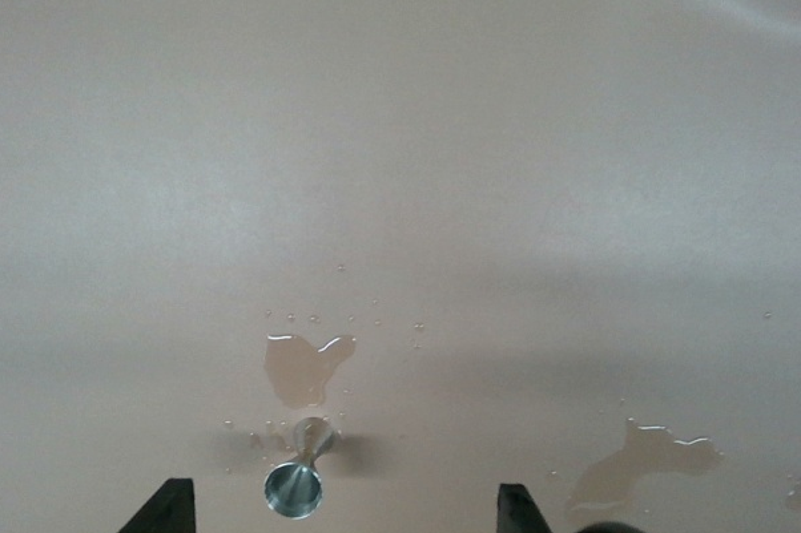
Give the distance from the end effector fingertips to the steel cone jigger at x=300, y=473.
Looks like 28.8 centimetres.
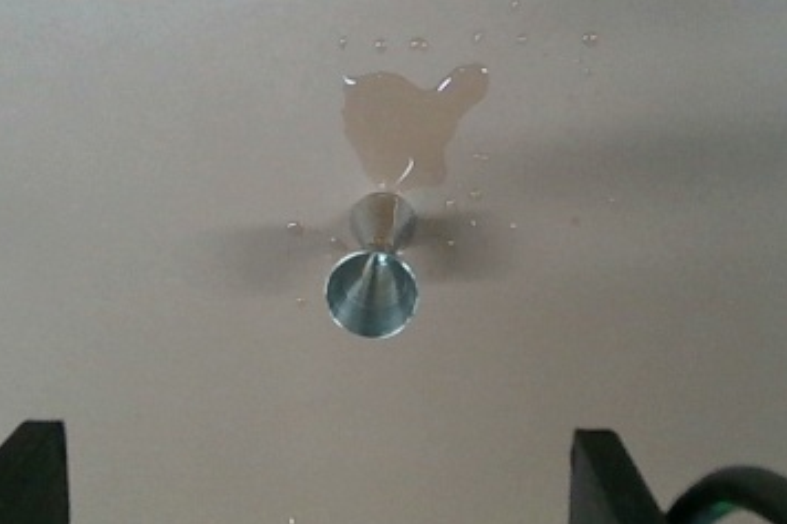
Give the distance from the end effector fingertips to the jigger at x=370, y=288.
Looks like 28.1 centimetres.
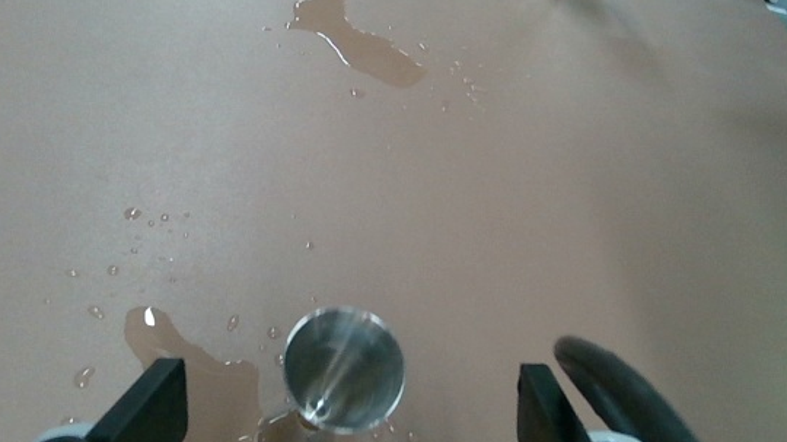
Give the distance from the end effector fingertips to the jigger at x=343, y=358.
Looks like 7.0 centimetres.
